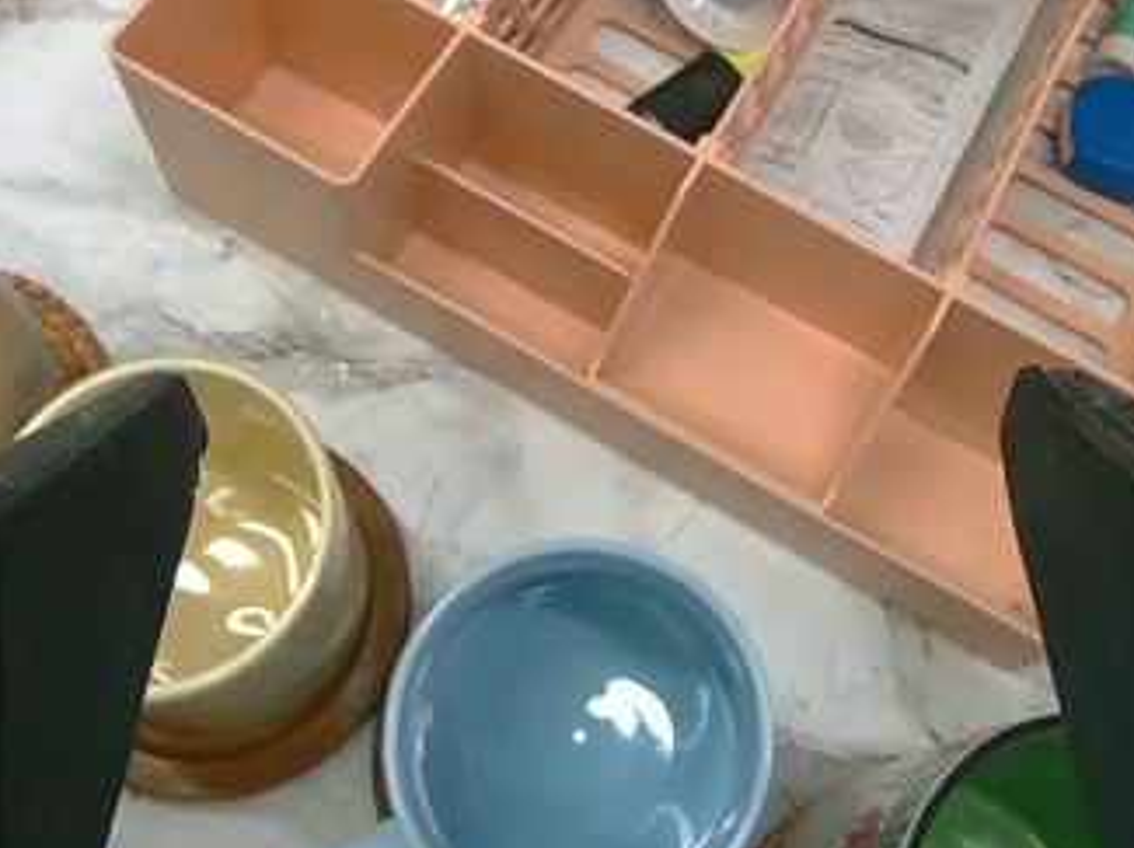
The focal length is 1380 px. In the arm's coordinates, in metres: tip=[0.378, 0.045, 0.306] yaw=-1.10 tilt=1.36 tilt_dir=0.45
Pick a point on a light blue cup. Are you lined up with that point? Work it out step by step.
Light blue cup: at (580, 706)
Going straight down, the gripper lands at: (505, 732)
Gap right in the image ≈ 0.021 m
Gap up in the image ≈ 0.007 m
Image right, in the arm's axes = (cos(yaw), sin(yaw)) = (cos(-1.10), sin(-1.10)) = (0.454, -0.891)
Image up, in the arm's axes = (-sin(yaw), cos(yaw)) = (0.891, 0.454)
Move = gap right × image right + gap up × image up = 0.021 × (0.454, -0.891) + 0.007 × (0.891, 0.454) = (0.016, -0.016) m
Goal = tip + move = (0.378, 0.045) + (0.016, -0.016) = (0.394, 0.029) m
Distance to move = √(0.016² + (-0.016)²) = 0.023 m
Lined up (within 0.02 m)? 0.023 ≥ 0.02, so no
